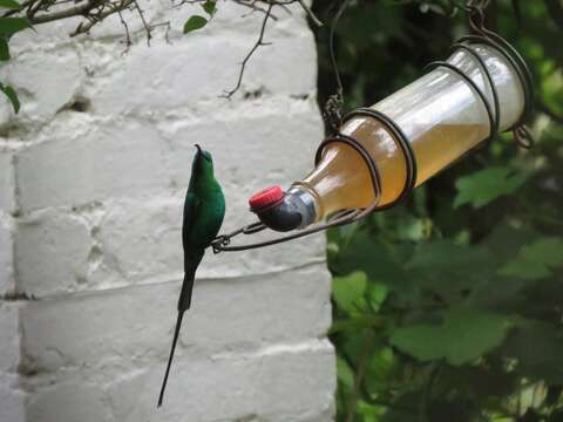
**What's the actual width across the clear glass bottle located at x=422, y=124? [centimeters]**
Close to 8.1cm.

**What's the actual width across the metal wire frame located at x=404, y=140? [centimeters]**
Close to 7.8cm.

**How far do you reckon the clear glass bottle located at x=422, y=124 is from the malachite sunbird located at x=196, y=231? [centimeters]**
That's roughly 23.7cm.

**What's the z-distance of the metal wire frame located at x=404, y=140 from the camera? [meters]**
That's 1.404m.

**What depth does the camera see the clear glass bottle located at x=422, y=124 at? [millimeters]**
Looks like 1450mm.

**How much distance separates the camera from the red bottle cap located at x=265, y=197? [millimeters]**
About 1299mm.

